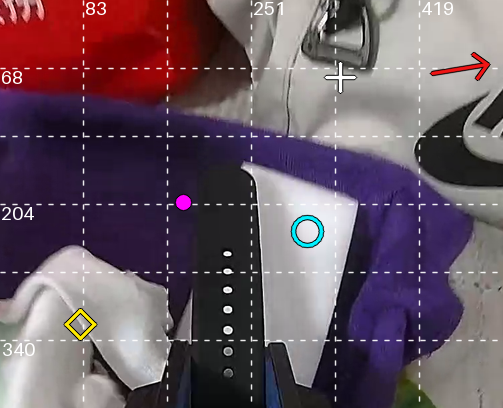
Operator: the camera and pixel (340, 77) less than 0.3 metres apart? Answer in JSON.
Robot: {"result": true}
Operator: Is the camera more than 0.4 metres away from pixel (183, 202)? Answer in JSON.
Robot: {"result": false}
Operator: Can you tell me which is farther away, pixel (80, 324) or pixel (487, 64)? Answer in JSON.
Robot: {"result": "pixel (487, 64)"}
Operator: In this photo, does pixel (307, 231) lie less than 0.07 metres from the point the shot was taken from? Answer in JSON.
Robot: {"result": false}
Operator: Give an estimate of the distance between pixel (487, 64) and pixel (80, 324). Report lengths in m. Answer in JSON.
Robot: {"result_m": 0.180}
